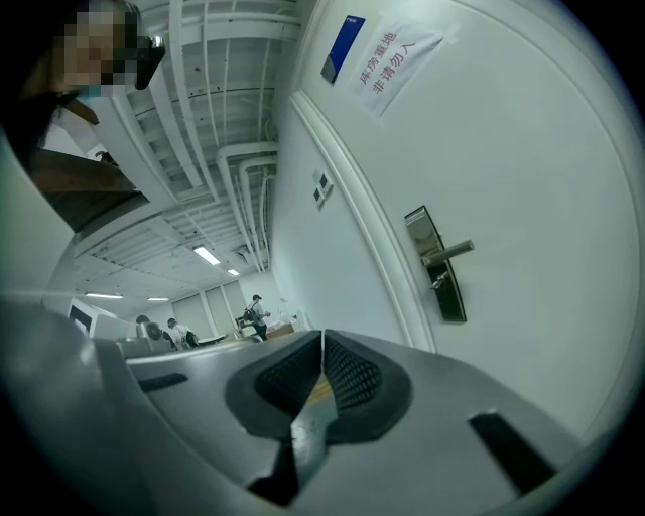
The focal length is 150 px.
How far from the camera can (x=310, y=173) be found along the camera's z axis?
2.591 feet

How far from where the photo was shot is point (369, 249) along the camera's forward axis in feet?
1.897

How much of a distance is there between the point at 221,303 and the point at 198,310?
0.797m

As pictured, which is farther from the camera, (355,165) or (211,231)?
(211,231)

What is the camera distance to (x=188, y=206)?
1370mm

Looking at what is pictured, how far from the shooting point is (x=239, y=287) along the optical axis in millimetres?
3721

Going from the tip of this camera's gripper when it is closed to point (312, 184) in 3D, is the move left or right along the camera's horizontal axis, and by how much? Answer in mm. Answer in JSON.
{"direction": "left", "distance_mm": 50}

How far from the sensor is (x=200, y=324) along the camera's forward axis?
3318 mm

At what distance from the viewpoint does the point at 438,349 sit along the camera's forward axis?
0.394m

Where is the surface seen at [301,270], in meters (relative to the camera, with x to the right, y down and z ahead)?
(-0.223, 0.148, 1.576)

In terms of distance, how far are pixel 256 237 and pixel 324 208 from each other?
218.1 centimetres

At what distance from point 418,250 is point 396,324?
33.5 centimetres

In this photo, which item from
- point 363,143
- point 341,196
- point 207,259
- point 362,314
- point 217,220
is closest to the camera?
point 363,143

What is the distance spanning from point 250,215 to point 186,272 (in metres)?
2.335

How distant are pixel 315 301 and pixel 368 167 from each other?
1.296 m

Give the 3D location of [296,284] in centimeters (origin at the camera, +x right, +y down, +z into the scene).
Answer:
(-35.3, 37.9, 199.9)

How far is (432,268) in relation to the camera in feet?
1.174

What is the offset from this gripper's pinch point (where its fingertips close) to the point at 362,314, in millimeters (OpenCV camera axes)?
(219, 264, 673)

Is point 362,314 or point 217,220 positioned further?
point 217,220

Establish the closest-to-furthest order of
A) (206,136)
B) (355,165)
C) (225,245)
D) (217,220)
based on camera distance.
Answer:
1. (355,165)
2. (206,136)
3. (217,220)
4. (225,245)

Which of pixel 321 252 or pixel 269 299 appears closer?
pixel 321 252

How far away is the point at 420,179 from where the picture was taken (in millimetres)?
320

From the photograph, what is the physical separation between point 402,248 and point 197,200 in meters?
2.047

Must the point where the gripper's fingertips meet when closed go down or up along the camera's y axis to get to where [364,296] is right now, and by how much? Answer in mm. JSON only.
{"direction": "down", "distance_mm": 143}

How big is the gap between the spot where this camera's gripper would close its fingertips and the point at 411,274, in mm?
442

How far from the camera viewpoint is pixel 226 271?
11.135 feet

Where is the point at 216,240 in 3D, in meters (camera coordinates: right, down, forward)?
(-2.080, -0.313, 2.600)
